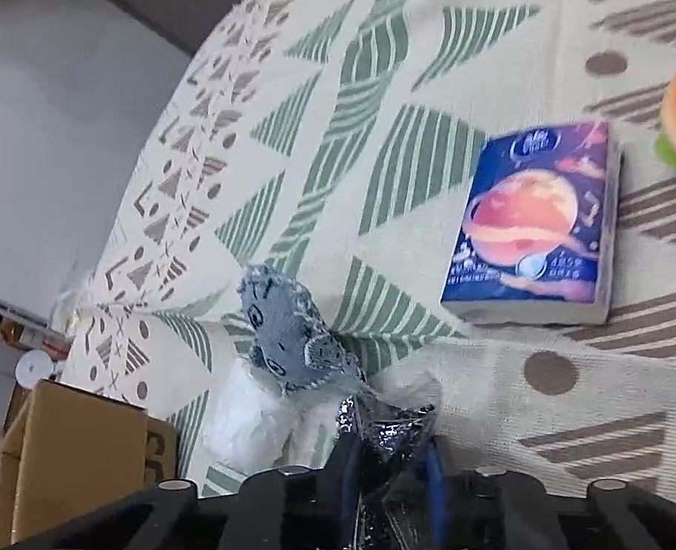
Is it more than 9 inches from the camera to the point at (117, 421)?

Yes

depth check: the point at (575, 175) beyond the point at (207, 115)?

No

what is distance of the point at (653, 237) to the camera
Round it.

6 inches

